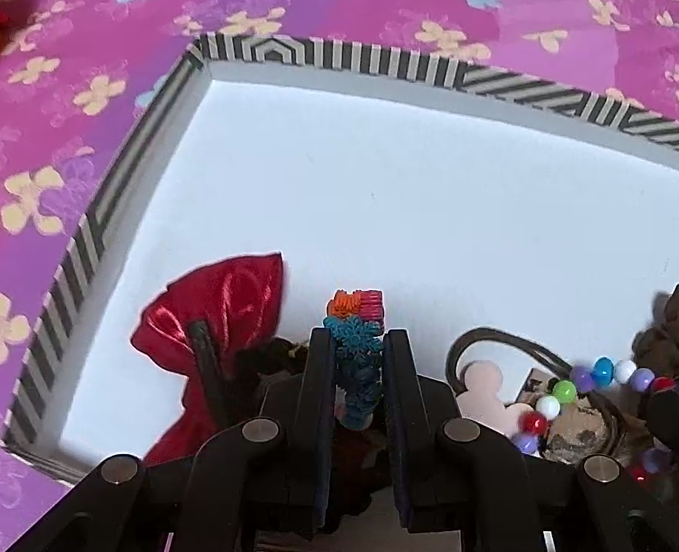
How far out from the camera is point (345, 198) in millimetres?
212

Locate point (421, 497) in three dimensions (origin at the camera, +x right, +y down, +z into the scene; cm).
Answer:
(1.4, 3.8, 7.0)

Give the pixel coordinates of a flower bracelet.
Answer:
(358,321)

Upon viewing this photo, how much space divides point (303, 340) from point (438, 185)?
0.100m

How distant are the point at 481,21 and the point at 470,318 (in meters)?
0.246

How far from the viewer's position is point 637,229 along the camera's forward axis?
20.8cm

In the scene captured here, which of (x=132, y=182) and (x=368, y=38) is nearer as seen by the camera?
(x=132, y=182)

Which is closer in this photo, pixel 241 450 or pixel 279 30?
pixel 241 450

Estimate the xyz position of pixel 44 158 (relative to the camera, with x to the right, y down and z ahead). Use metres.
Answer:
(-0.178, -0.066, 0.227)

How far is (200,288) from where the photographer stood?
17.1 centimetres

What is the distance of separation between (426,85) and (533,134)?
0.222 ft

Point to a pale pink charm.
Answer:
(484, 382)

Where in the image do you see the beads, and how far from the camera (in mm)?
(584, 389), 159 mm

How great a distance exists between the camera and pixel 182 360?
0.166 meters

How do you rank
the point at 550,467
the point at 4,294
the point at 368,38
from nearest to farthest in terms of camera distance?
1. the point at 550,467
2. the point at 4,294
3. the point at 368,38

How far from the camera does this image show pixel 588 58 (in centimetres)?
26.6

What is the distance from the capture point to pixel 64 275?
15.4 centimetres

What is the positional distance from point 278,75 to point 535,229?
161 millimetres

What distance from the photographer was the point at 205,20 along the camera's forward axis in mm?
291

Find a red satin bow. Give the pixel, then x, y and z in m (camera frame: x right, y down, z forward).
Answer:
(220, 314), at (-0.045, 0.015, 0.168)

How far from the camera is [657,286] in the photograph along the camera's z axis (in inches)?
7.62
